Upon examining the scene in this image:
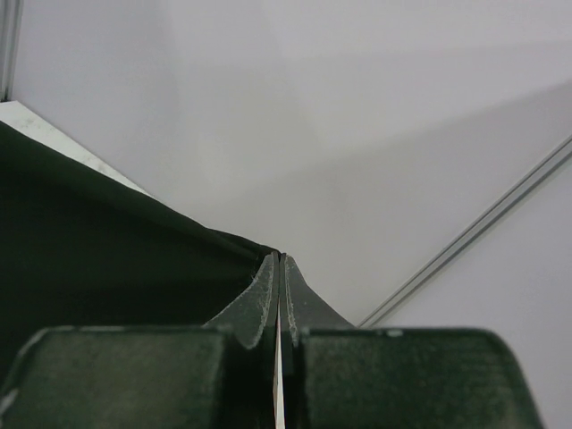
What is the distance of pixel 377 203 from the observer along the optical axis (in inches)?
32.30

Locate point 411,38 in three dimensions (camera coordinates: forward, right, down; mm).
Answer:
(666, 244, -339)

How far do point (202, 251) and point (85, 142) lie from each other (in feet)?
3.149

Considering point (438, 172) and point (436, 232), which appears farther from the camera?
point (436, 232)

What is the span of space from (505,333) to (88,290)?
0.604 metres

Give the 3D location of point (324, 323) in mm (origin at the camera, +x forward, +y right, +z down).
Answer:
(79, 9, 24)

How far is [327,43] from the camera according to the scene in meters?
0.710

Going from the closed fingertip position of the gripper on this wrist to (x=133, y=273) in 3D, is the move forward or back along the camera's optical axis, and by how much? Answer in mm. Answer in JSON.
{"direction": "forward", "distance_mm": 54}

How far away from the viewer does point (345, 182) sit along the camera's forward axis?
821 millimetres

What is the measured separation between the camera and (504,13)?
0.610 metres

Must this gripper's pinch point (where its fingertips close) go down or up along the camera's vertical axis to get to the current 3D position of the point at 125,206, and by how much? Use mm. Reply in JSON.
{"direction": "up", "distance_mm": 26}

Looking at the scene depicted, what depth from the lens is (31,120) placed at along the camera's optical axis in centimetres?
94.8

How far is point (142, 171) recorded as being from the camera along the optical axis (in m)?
0.968

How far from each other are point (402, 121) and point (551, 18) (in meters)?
0.289

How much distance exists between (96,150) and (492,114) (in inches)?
38.86

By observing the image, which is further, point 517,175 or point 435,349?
point 517,175

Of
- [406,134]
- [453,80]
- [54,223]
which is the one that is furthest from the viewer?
[406,134]

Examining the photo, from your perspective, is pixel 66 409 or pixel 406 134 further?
pixel 406 134

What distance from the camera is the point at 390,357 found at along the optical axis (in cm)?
3.2

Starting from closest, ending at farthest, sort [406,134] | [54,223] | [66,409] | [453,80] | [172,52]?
[66,409] → [54,223] → [453,80] → [406,134] → [172,52]

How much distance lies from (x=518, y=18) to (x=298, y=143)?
1.528ft

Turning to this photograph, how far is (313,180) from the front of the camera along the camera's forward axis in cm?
84.1

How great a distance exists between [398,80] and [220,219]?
0.558 metres

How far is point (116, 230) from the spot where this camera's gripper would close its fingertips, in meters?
0.111

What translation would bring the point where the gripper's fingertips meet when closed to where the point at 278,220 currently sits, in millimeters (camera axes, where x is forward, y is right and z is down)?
(763, -14, -8)

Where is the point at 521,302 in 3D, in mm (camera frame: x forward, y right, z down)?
(560, 384, 141)

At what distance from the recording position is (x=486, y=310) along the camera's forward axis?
2.006ft
